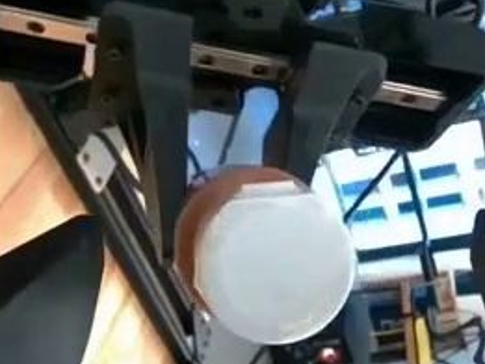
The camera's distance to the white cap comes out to 0.10 m.
